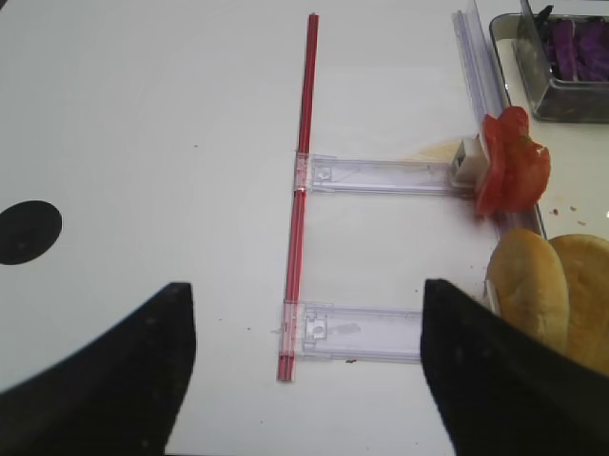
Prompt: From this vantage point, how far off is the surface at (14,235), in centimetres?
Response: The depth is 38.1 centimetres.

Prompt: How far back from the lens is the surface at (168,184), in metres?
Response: Estimated at 0.406 metres.

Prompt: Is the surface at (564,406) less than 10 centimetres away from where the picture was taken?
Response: yes

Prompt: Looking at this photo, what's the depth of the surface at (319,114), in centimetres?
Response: It's roughly 44.8 centimetres from the lens.

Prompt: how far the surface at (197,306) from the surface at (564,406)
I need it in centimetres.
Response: 30.9 centimetres or so.

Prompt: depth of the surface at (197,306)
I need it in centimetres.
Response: Its depth is about 34.5 centimetres.

